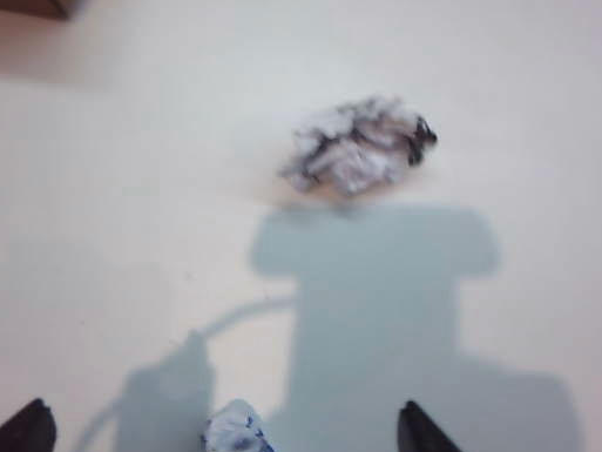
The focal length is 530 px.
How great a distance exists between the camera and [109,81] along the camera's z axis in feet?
0.69

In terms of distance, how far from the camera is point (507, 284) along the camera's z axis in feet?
0.63

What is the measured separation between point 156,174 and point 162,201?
0.01 meters

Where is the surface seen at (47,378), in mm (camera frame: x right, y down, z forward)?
(-90, 54, 188)

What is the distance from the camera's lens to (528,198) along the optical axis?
0.20m

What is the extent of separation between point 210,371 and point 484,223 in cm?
11.1

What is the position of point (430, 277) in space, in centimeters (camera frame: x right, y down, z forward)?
(4.6, 1.8, 19.3)

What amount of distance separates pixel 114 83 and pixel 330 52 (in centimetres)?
8.8

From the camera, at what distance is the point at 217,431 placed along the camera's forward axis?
167mm

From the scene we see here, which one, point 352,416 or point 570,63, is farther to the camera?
point 570,63

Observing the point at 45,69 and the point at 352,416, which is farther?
the point at 45,69

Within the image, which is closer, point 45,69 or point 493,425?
point 493,425

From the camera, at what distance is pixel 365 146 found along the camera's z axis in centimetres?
18.6

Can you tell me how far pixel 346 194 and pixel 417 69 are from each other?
0.06 m

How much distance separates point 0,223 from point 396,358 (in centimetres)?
15.5

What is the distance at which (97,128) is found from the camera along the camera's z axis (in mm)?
208

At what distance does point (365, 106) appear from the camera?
0.605 feet

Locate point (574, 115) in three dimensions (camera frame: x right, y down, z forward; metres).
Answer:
(0.102, -0.041, 0.204)

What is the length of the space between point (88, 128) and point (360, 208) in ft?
0.36

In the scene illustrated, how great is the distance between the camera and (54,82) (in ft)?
0.70

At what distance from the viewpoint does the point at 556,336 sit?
0.616ft
